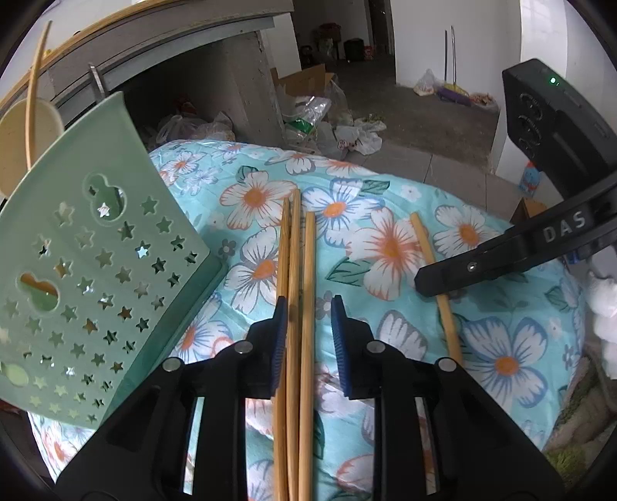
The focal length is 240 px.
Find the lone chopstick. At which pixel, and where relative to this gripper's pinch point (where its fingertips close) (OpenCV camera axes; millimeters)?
(422, 239), offset (80, -39, 24)

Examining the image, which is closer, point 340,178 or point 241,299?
point 241,299

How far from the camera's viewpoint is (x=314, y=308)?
13.9 centimetres

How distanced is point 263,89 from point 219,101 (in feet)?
0.407

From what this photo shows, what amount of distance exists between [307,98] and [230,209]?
72.7 centimetres

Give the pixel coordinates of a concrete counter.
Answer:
[174, 46]

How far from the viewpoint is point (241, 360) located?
69 millimetres

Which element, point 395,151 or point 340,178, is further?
point 395,151

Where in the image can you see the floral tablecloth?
[501,347]

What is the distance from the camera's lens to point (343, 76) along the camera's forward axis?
244.4cm

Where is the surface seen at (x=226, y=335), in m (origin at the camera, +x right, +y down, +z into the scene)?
(-0.052, 0.056, 0.133)

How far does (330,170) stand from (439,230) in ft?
0.375

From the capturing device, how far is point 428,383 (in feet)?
0.201

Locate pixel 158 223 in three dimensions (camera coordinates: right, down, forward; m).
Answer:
(-0.084, -0.012, 0.112)

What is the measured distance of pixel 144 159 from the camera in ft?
0.298

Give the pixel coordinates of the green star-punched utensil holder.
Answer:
(89, 270)

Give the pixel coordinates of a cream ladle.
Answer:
(23, 135)

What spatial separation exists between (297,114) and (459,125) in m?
1.282

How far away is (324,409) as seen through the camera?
0.334 ft

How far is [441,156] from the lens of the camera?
104.4 centimetres

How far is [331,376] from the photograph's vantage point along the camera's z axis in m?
0.113

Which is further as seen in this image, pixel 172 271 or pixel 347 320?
pixel 172 271
